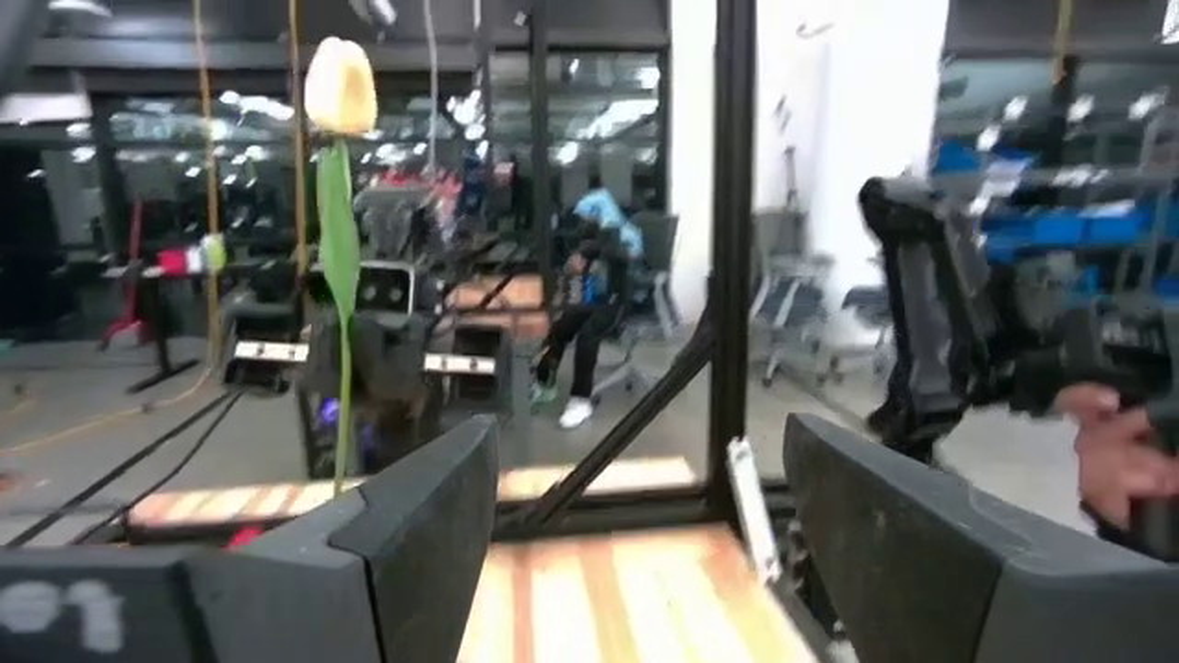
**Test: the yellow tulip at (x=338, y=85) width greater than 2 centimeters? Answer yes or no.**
Yes.

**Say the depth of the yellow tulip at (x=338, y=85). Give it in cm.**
29.0 centimeters.

